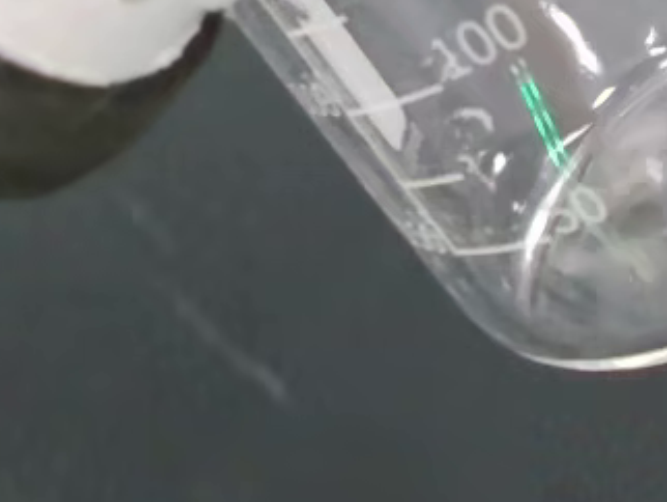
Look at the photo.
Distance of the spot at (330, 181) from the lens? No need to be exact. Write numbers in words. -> fifty-two centimetres
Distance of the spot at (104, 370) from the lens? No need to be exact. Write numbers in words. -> forty-five centimetres
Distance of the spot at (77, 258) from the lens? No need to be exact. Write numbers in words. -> forty-nine centimetres
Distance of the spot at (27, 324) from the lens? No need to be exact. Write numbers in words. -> forty-six centimetres
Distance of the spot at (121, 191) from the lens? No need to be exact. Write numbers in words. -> fifty-one centimetres
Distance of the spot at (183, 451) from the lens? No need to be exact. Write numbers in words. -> forty-three centimetres
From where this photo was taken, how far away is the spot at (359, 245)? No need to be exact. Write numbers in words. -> fifty centimetres
